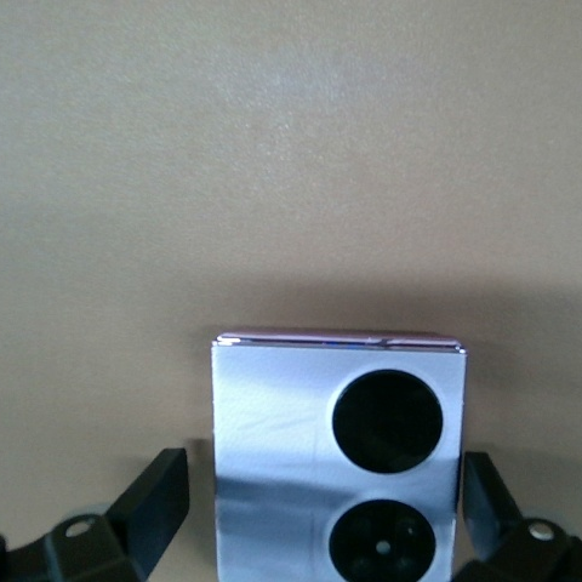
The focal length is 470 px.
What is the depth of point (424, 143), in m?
0.14
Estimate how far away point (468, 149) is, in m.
0.14
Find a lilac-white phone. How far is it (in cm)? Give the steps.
Position in the image: (335, 414)
Endpoints: (215, 455), (458, 455)
Span in the image = 458 - 215 = 243 px
Actual span: about 7.1 cm
Distance from the camera = focal length * actual span / span in the image = 470 * 7.1 / 243 = 13.7 cm
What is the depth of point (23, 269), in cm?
15.0
